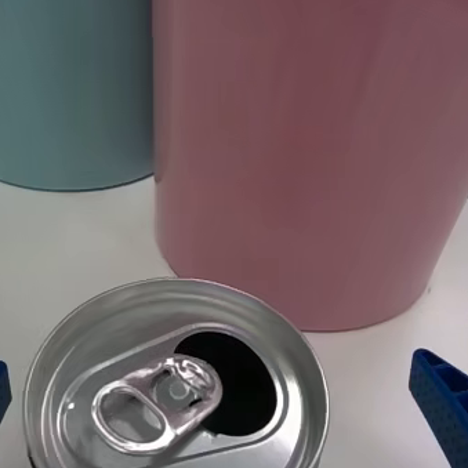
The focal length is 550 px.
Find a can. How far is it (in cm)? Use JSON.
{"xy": [176, 450], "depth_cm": 8.7}
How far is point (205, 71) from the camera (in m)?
0.188
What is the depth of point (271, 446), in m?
0.088
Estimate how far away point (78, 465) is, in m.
0.083
